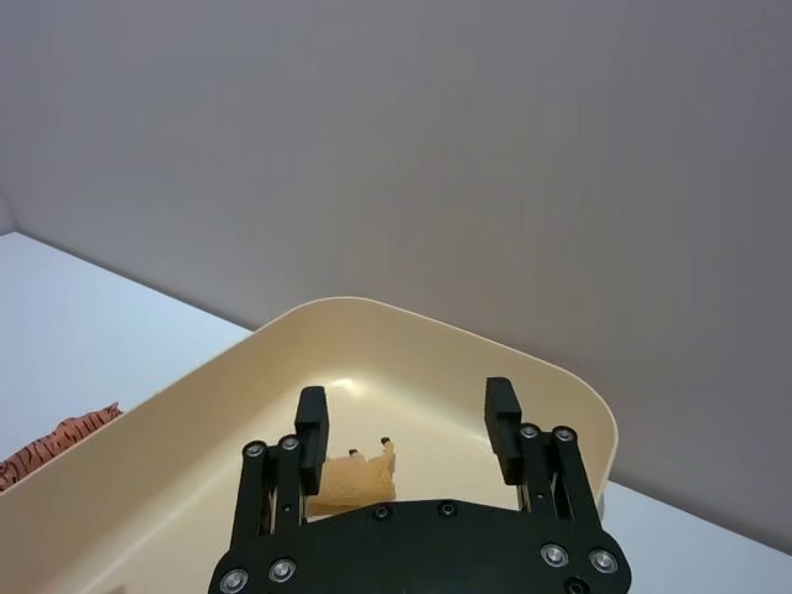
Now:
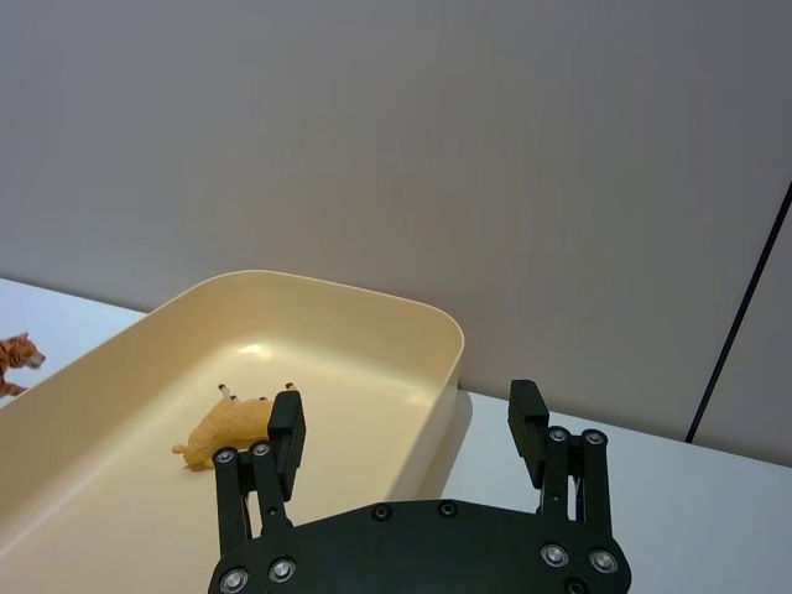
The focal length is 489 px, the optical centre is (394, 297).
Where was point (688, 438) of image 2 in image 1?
out of view
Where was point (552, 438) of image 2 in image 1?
on the gripper
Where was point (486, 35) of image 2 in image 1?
[747, 30]
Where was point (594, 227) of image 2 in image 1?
out of view
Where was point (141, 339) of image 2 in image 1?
[227, 369]
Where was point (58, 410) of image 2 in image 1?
[132, 448]
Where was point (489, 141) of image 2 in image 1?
[710, 181]
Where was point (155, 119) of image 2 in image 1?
[266, 117]
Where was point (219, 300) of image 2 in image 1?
[315, 326]
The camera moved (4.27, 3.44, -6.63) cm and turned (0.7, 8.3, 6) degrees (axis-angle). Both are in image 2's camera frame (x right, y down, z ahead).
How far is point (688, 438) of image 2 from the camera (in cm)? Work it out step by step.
Same point in image 1: out of view, so can't triangulate
Estimated depth ≈ 35.6 cm
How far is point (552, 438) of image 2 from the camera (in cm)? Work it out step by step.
Same point in image 1: it moves with the camera, so can't triangulate
Estimated depth ≈ 15.1 cm
